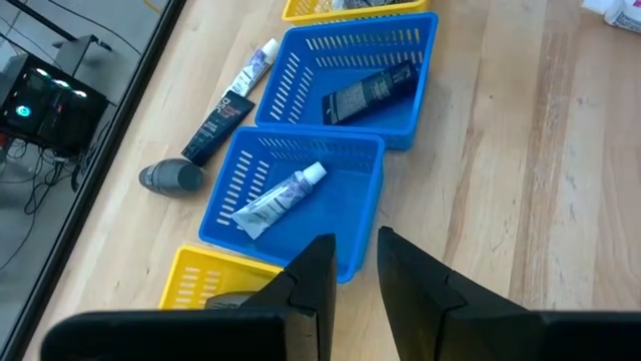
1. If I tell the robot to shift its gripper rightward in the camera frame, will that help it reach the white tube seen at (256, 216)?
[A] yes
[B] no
[B]
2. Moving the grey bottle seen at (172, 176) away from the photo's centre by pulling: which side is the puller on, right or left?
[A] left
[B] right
[A]
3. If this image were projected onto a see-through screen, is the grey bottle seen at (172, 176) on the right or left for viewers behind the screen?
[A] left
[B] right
[B]
